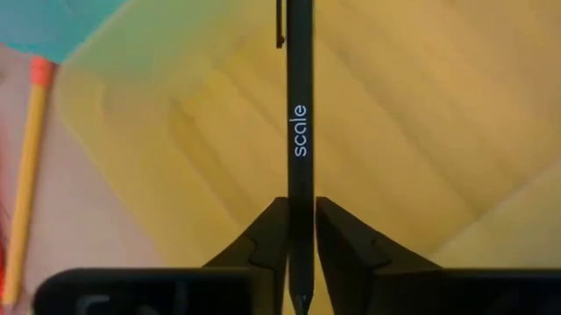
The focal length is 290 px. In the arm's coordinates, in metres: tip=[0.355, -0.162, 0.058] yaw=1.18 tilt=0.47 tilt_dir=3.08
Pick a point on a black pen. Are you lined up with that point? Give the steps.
Black pen: pixel (301, 141)
Spot straight below the gripper: (305, 206)
Gap right in the picture ≈ -0.001 m
Gap up in the picture ≈ 0.023 m
Picture right, in the arm's axes = (cos(yaw), sin(yaw)) = (cos(1.18), sin(1.18)) = (0.381, 0.925)
Picture up, in the arm's axes = (-sin(yaw), cos(yaw)) = (-0.925, 0.381)
Move = gap right * picture right + gap up * picture up = -0.001 * (0.381, 0.925) + 0.023 * (-0.925, 0.381) = (-0.022, 0.008) m
New position = tip + move = (0.355, -0.162) + (-0.022, 0.008) = (0.333, -0.154) m
Length of the move = sqrt((-0.022)^2 + 0.008^2) = 0.023 m
Lined up (within 0.02 m)? 0.023 >= 0.02, so no
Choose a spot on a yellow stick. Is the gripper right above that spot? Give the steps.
Yellow stick: pixel (41, 66)
Spot straight below the gripper: (305, 206)
Gap right in the picture ≈ -0.181 m
Gap up in the picture ≈ 0.088 m
Picture right, in the arm's axes = (cos(yaw), sin(yaw)) = (cos(1.18), sin(1.18)) = (0.381, 0.925)
Picture up, in the arm's axes = (-sin(yaw), cos(yaw)) = (-0.925, 0.381)
Move = gap right * picture right + gap up * picture up = -0.181 * (0.381, 0.925) + 0.088 * (-0.925, 0.381) = (-0.150, -0.134) m
New position = tip + move = (0.355, -0.162) + (-0.150, -0.134) = (0.205, -0.296) m
Length of the move = sqrt((-0.150)^2 + (-0.134)^2) = 0.201 m
Lined up (within 0.02 m)? 0.201 >= 0.02, so no
